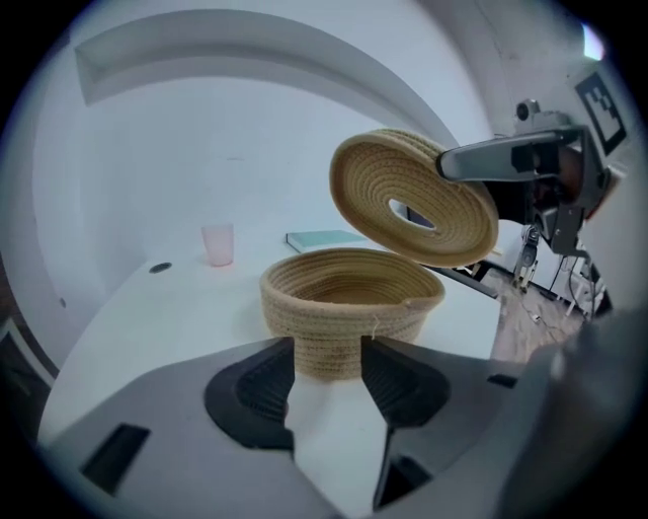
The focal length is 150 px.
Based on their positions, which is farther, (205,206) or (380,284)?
(205,206)

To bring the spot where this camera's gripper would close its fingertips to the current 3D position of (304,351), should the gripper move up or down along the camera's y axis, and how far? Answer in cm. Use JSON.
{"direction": "down", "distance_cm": 2.6}

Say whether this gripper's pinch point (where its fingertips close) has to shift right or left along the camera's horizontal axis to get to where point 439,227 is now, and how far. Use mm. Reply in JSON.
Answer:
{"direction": "right", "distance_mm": 117}

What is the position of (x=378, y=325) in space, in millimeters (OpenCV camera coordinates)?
(39, 51, 108)

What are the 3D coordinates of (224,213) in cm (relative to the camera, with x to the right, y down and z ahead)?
(-31.8, -14.3, 41.3)

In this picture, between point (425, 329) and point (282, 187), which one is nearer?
point (425, 329)

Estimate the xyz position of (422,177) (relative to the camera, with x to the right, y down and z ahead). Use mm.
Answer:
(89, -75, 117)

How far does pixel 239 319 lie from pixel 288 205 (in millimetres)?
423

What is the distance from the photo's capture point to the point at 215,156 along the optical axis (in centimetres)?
33.9

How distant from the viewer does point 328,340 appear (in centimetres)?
11.2

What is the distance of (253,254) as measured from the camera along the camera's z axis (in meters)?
0.414

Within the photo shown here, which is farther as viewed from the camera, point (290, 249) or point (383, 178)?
point (290, 249)

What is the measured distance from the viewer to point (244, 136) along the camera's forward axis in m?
0.358

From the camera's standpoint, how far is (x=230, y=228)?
328 millimetres

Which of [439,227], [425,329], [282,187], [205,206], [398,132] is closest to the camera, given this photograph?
[398,132]

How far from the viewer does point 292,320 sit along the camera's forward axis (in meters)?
0.112

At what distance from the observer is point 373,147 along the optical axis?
4.92 inches

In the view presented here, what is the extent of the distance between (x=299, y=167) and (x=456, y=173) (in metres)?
0.509

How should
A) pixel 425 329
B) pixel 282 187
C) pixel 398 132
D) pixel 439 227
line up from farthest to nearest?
pixel 282 187 > pixel 425 329 > pixel 439 227 > pixel 398 132

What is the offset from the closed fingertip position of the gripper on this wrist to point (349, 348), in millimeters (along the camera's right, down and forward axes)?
(11, 19, 4)

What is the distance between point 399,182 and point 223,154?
493mm

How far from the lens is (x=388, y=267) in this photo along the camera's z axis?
0.229 meters

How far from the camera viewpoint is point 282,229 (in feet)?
1.751

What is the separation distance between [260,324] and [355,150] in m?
0.241

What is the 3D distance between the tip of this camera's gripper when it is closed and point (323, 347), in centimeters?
2.2

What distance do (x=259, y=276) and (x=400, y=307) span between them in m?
0.284

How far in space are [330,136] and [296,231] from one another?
0.395 meters
